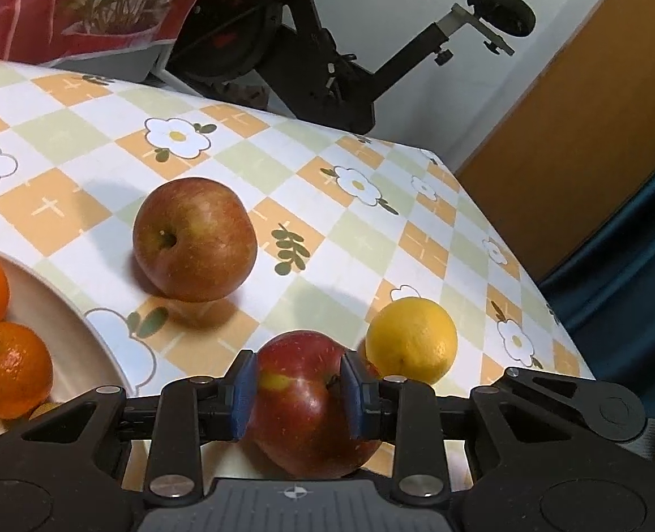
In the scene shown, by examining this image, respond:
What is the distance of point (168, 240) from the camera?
0.189 metres

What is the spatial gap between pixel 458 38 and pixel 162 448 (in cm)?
141.5

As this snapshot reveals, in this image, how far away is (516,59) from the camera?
3.756 feet

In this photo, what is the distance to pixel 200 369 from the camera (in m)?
0.197

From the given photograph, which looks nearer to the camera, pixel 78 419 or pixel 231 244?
pixel 78 419

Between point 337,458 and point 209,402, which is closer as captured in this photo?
point 209,402

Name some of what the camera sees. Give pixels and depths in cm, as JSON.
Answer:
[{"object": "exercise bike", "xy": [344, 94], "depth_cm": 112.5}, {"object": "shallow plate", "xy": [74, 318], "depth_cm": 14.8}, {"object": "yellow citrus", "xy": [412, 340], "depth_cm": 22.6}]

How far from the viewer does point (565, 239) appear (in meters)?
0.829

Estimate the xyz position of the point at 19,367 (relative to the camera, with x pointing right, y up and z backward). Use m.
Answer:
(-0.108, -0.037, -0.117)

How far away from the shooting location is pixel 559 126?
0.729 metres

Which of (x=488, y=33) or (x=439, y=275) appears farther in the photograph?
(x=488, y=33)

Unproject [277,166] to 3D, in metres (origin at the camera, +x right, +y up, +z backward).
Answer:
(-0.042, 0.085, -0.356)

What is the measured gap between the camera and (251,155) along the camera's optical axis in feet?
1.130

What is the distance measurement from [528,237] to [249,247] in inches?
32.24

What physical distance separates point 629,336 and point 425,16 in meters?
1.097

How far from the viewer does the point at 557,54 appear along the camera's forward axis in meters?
0.661

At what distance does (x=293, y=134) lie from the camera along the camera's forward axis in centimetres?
41.4
